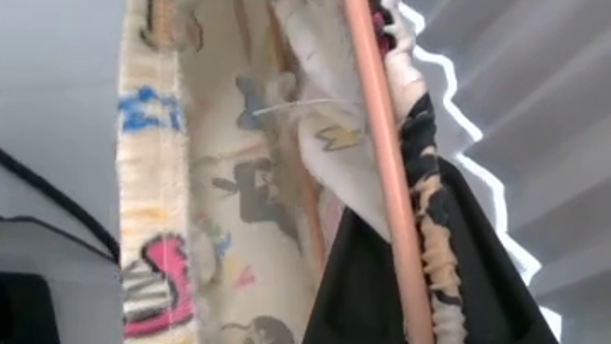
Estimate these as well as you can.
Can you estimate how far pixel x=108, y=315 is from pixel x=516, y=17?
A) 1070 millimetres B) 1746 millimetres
A) 1070 millimetres
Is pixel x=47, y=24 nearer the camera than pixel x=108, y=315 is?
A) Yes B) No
B) No
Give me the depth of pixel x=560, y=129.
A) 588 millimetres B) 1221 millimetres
B) 1221 millimetres
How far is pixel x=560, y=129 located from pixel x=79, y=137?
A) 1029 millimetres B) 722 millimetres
A) 1029 millimetres
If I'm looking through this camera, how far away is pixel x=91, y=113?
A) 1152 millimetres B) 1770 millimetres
A) 1152 millimetres
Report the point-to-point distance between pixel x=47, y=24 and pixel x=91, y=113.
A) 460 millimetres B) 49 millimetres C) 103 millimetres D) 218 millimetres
D) 218 millimetres
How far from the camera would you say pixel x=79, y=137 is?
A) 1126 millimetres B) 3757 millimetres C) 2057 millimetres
A) 1126 millimetres
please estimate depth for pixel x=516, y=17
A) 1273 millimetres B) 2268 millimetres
A) 1273 millimetres
